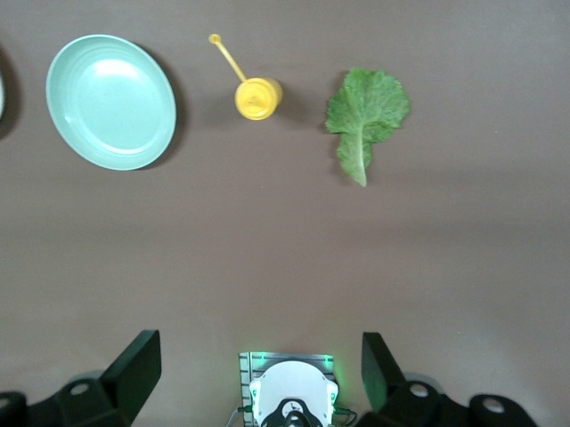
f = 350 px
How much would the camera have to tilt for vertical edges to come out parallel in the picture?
69°

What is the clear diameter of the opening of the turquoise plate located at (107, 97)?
0.193 metres

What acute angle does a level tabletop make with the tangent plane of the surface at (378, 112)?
19°

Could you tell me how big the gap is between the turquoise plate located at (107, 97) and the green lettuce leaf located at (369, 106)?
0.233 metres

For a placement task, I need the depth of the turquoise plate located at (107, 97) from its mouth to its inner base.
0.017 metres

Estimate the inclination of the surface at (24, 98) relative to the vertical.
90°

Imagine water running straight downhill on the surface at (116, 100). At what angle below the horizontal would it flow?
0°

